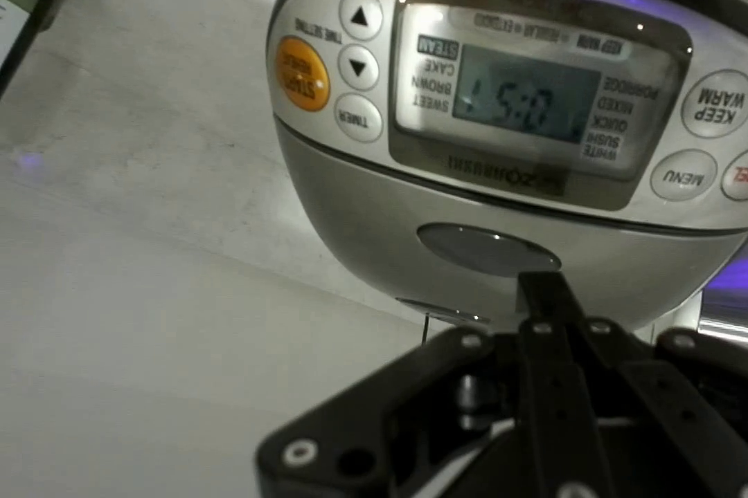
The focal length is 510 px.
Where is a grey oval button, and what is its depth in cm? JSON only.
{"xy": [477, 247], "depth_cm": 20.6}
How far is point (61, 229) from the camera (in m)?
0.62
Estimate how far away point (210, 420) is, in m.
0.67
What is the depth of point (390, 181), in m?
0.19
